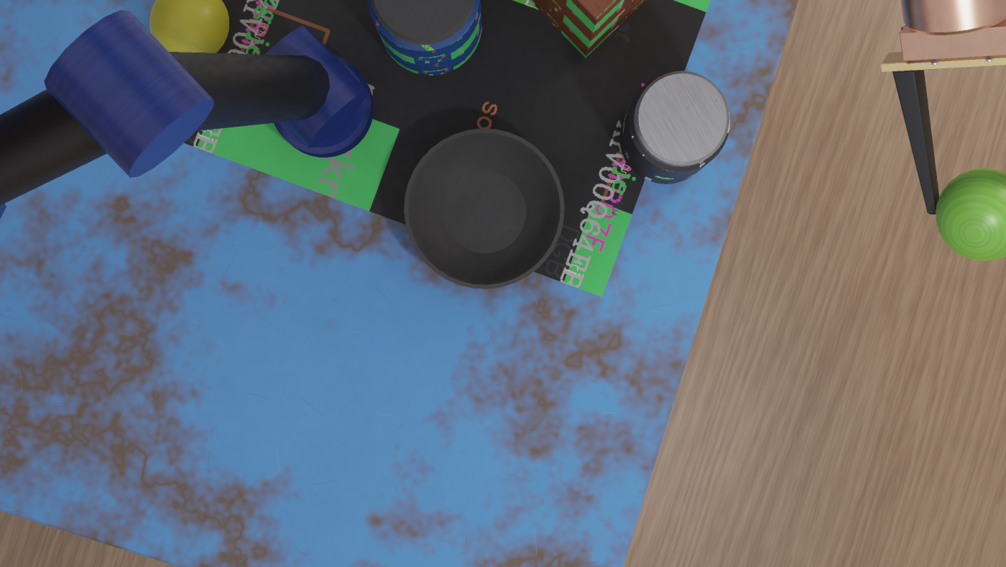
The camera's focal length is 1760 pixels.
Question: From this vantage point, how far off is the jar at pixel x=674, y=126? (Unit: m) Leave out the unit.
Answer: 1.17

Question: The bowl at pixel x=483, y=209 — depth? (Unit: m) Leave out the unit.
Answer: 1.29

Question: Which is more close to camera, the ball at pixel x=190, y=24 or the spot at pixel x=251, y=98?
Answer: spot at pixel x=251, y=98

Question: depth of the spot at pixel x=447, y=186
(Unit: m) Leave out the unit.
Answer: 1.29

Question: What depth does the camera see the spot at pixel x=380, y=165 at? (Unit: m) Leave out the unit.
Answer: 1.29

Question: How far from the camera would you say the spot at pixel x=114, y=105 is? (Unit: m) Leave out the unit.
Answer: 0.83

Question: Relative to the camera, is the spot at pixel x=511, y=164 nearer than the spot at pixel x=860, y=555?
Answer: Yes.

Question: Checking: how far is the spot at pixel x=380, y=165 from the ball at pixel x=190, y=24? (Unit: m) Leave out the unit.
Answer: 0.17

